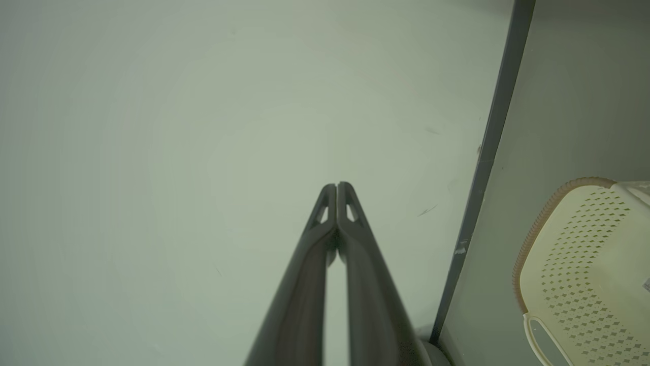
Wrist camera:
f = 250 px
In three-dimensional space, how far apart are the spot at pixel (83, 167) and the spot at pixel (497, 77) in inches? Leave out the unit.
37.0
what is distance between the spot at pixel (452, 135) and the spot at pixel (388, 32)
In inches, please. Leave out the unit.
11.5
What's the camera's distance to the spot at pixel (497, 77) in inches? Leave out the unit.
21.3
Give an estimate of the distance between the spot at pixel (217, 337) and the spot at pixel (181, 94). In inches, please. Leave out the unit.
37.3
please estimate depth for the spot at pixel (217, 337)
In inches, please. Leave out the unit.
39.0
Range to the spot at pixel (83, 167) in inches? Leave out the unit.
21.4
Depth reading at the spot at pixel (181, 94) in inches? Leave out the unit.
19.6
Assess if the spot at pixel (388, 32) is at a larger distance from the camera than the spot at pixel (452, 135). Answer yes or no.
No.
